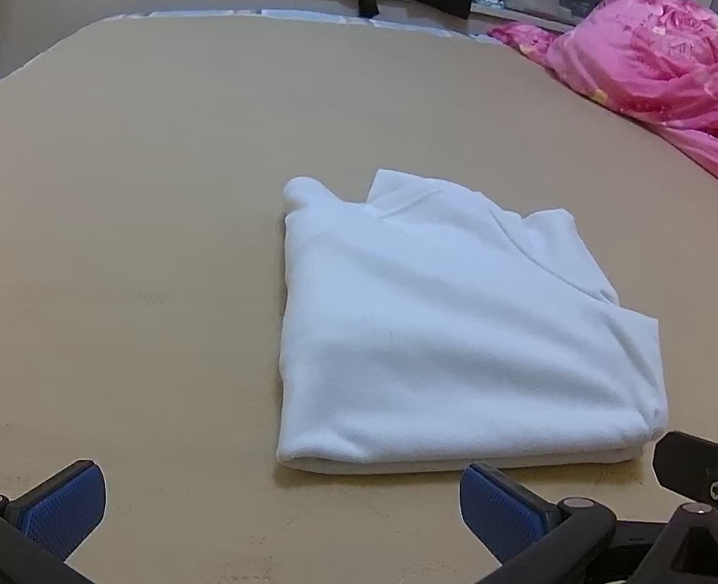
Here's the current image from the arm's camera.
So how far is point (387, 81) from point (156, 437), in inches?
approx 32 in
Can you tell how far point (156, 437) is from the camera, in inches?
It's about 11 in away.
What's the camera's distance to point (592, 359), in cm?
Approximately 34 cm.
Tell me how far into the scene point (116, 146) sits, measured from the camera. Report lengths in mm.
Close to 589 mm.
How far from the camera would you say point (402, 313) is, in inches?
The camera is 13 in from point (402, 313).
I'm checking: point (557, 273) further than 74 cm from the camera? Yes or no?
No
